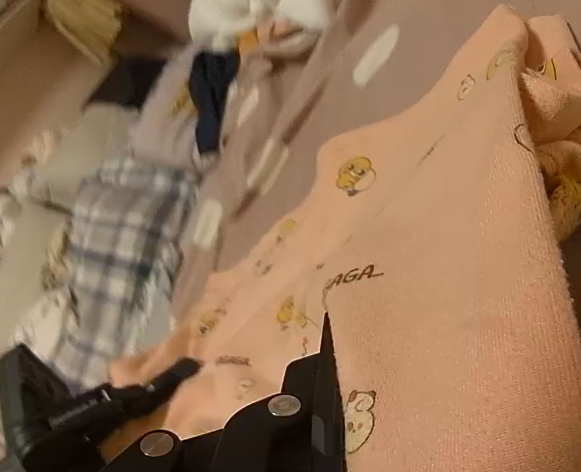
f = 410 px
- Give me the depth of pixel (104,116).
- 1.226 metres
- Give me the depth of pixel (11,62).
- 1.329 metres
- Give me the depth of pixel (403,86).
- 0.277 metres
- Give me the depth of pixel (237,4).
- 0.552 metres
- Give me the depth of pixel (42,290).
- 0.895 metres
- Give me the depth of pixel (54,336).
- 0.750 metres
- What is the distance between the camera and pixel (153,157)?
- 0.936 metres
